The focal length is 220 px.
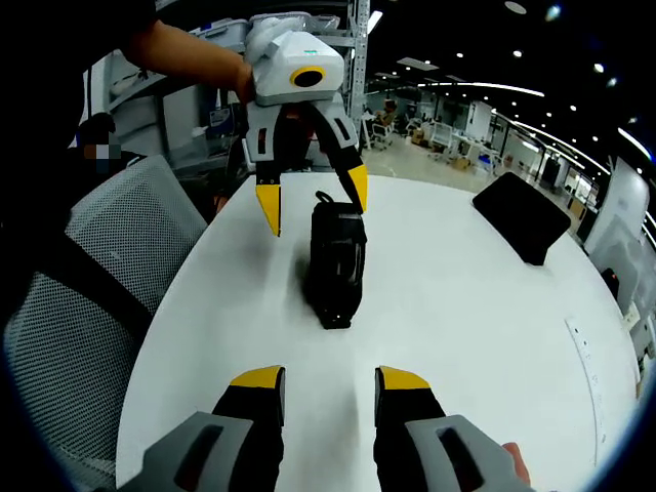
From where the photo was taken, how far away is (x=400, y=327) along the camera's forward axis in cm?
19.5

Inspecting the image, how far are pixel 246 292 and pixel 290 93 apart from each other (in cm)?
20.0

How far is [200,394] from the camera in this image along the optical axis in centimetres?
12.9

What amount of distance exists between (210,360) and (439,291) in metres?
0.249

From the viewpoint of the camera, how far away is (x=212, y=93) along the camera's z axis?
68.24 inches

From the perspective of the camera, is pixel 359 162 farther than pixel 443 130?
No

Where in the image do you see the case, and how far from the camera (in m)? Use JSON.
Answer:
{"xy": [337, 261], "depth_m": 0.172}

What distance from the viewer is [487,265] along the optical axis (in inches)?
10.66

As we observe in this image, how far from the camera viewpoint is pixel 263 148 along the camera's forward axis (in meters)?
0.171

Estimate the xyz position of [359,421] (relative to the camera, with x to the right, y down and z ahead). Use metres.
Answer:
(0.021, 0.121, 0.129)

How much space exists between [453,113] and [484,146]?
4.216 feet

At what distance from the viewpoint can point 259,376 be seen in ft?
0.294

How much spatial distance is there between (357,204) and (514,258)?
1.077 ft

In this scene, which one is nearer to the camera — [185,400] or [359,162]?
[185,400]

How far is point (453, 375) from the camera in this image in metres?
0.154

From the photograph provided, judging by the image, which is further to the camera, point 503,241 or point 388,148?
point 388,148

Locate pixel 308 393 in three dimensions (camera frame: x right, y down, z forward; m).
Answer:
(-0.018, 0.103, 0.145)

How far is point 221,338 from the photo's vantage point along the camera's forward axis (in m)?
0.173
